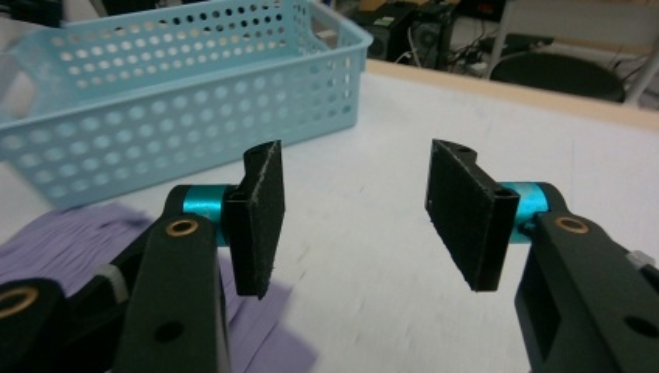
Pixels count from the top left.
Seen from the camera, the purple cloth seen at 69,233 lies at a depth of 23.8 cm.
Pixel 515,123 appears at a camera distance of 32.7 cm.
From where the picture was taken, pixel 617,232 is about 22.9 cm away.
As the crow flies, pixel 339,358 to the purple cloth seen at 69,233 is 20.8 cm.
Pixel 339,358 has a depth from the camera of 17.8 cm.
